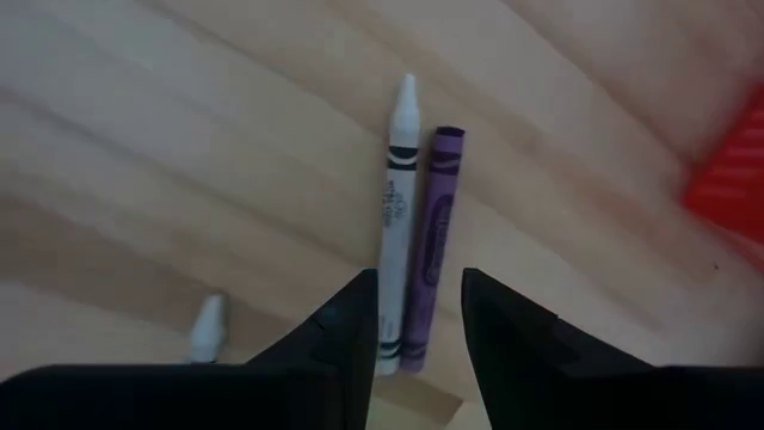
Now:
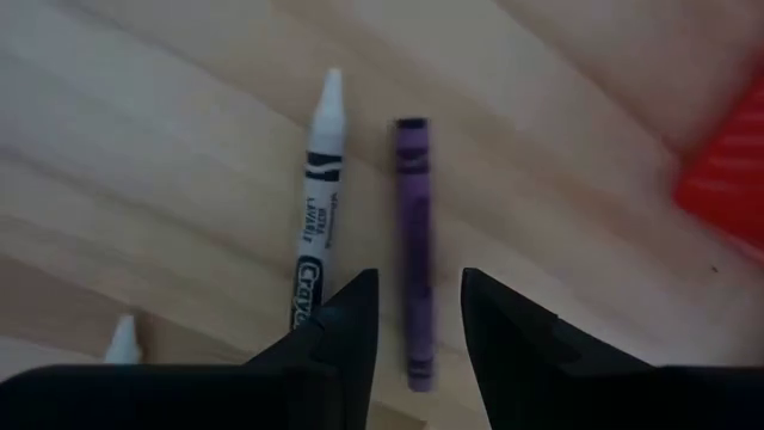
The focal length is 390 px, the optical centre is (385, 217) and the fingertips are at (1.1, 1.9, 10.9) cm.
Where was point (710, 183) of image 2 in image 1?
[714, 188]
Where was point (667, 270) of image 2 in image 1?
[675, 266]
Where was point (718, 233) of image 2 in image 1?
[723, 234]
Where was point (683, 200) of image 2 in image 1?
[691, 203]
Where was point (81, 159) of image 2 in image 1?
[175, 154]
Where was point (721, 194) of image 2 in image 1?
[724, 198]
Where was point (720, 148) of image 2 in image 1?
[725, 159]
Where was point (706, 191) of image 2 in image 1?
[713, 196]
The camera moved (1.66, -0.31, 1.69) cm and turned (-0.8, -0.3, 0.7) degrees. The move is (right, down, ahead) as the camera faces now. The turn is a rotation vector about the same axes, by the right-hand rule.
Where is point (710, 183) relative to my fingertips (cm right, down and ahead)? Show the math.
Same point in image 1: (714, 188)
Lens distortion: small
Without the rotation = (714, 188) rotated by (0.8, 0.3, -0.7) degrees = (717, 178)
Shift in x = 717 - 710 = 7 px, too small to triangulate
Estimated depth: about 11.0 cm
Right of the camera = (x - centre x) * depth / focal length = (710 - 385) * 11.0 / 390 = 9.2 cm
Down from the camera = (y - centre y) * depth / focal length = (183 - 217) * 11.0 / 390 = -1.0 cm
Offset = (right, down, depth) - fingertips = (9.2, -1.0, 11.0) - (1.1, 1.9, 10.9) = (8.1, -2.9, 0.1) cm
Between the fingers? no
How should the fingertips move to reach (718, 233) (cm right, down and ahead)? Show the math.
Same point in image 1: (723, 234)
Lens distortion: small
Without the rotation = (723, 234) rotated by (0.8, 0.3, -0.7) degrees = (727, 224)
Shift in x = 727 - 718 = 9 px, too small to triangulate
Estimated depth: about 12.4 cm
Right of the camera: about 10.8 cm
Down from the camera: about 0.5 cm
Offset = (right, down, depth) - fingertips = (10.8, 0.5, 12.4) - (1.1, 1.9, 10.9) = (9.7, -1.4, 1.5) cm
Between the fingers? no
